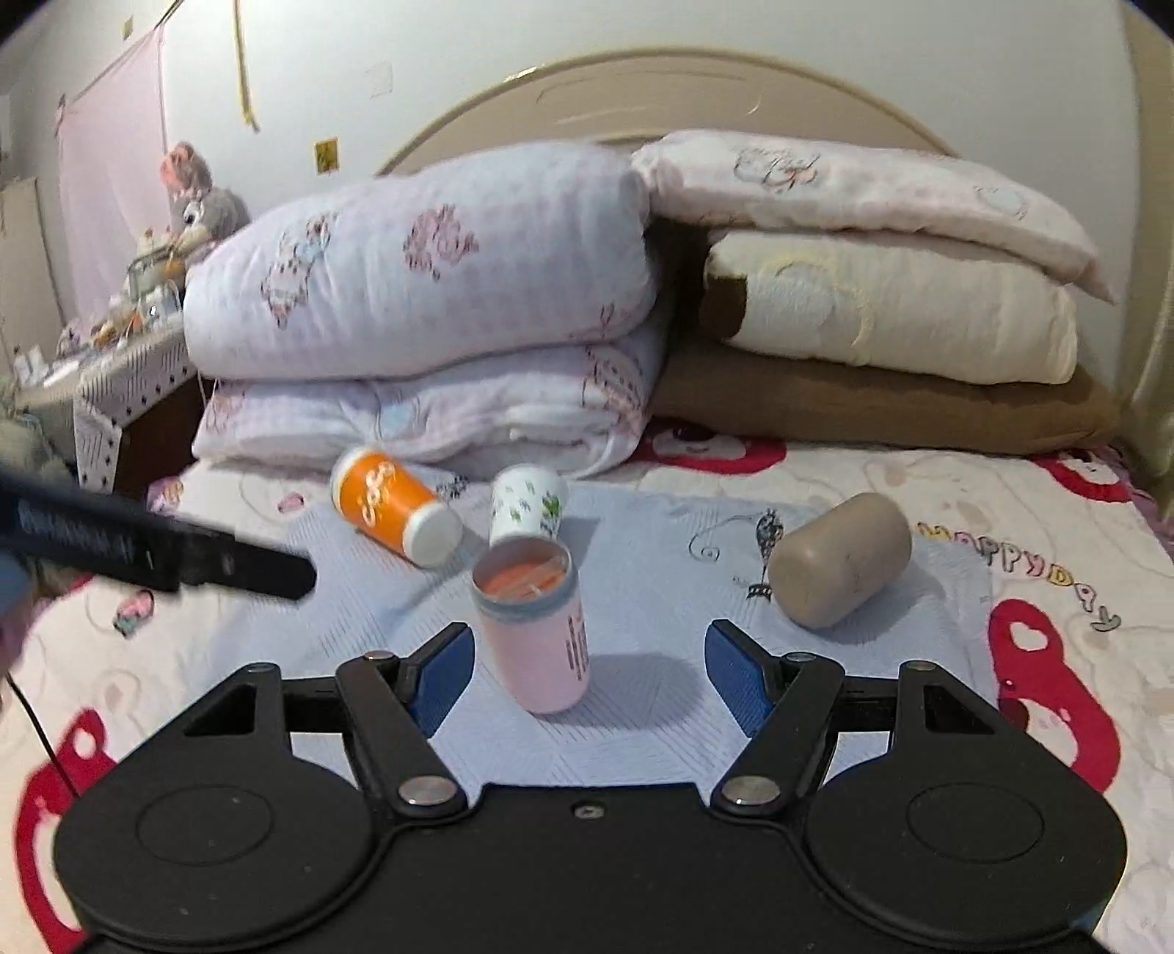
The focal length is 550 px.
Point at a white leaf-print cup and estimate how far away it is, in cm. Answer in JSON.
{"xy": [527, 505], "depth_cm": 46.3}
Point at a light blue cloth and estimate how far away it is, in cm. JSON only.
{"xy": [662, 564], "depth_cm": 46.7}
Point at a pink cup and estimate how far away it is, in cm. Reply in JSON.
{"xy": [527, 577], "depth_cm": 31.1}
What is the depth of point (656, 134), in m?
0.806
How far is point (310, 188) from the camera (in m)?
1.086
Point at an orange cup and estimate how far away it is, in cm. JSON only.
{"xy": [376, 494], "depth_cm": 48.4}
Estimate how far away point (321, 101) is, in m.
0.940
